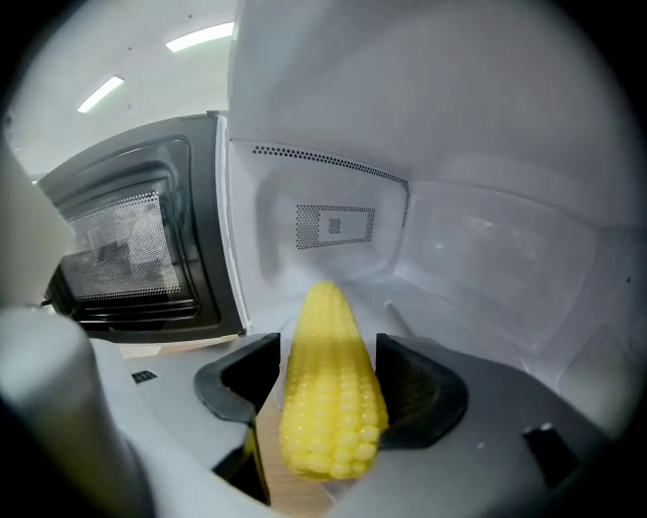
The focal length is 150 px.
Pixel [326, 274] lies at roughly 21.1 cm from the camera.
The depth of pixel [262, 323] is 15.9 cm.
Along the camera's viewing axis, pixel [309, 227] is 18.2 cm out.
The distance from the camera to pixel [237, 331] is 16.6 cm.
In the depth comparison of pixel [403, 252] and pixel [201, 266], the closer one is pixel [201, 266].
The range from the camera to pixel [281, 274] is 16.7 cm.
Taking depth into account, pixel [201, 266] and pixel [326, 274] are 14.9 cm apart.
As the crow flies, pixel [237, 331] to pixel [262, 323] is 4.3 cm.
